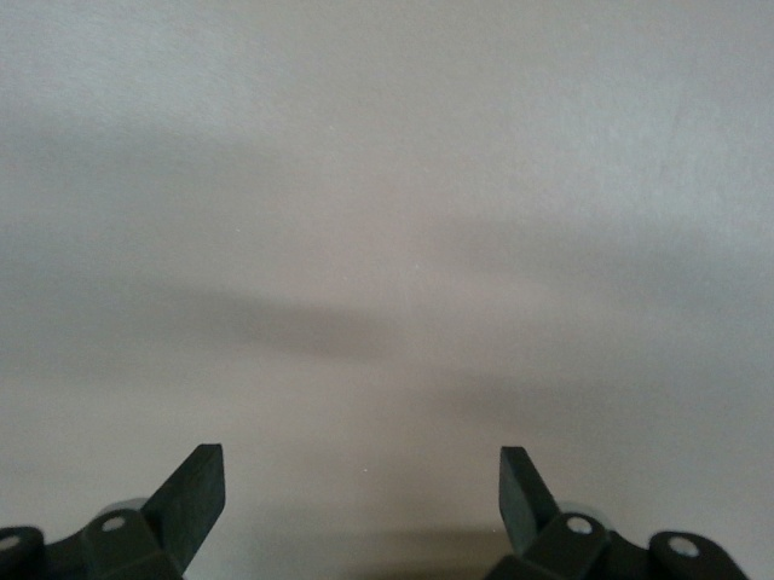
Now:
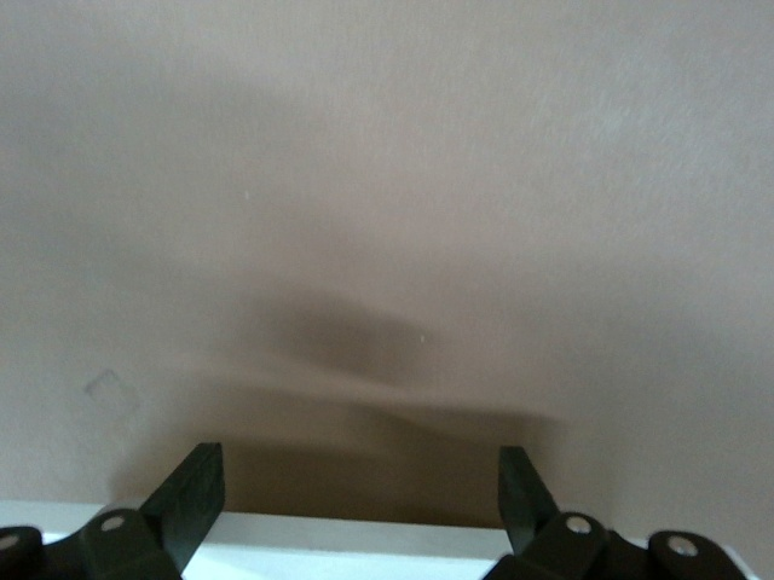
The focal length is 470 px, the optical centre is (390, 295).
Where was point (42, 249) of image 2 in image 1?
[239, 523]
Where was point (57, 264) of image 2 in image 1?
[249, 529]
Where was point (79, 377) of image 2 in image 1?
out of view
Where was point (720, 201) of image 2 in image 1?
[669, 419]
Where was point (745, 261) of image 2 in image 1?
[698, 449]
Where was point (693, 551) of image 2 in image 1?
on the gripper
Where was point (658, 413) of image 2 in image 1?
hidden
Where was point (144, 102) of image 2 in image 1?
[295, 434]
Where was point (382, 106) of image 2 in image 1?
[441, 411]
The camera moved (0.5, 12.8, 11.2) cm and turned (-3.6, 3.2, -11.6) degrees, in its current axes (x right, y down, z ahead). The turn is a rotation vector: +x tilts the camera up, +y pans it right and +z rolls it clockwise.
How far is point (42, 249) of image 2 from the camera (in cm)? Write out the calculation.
Same point in image 1: (239, 523)
Lens distortion: small
Without the rotation = (239, 523) rotated by (3.6, -3.2, 11.6) degrees = (174, 455)
Parallax in y = 455 − 249 = 206 px
Pixels from centre = 455 − 295 = 160 px
Depth = (focal length × move down − pixels from centre × move ahead) ÷ parallax = (470 × 12.8 − 160 × 11.2) ÷ 206 = (6016 − 1792) ÷ 206 = 4224 ÷ 206 = 20.5 cm
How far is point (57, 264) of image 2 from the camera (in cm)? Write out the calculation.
Same point in image 1: (249, 529)
Lens distortion: small
Without the rotation = (249, 529) rotated by (3.6, -3.2, 11.6) degrees = (183, 463)
Parallax in y = 463 − 264 = 199 px
Pixels from centre = 463 − 295 = 168 px
Depth = (focal length × move down − pixels from centre × move ahead) ÷ parallax = (470 × 12.8 − 168 × 11.2) ÷ 199 = (6016 − 1881.6) ÷ 199 = 4134.4 ÷ 199 = 20.8 cm
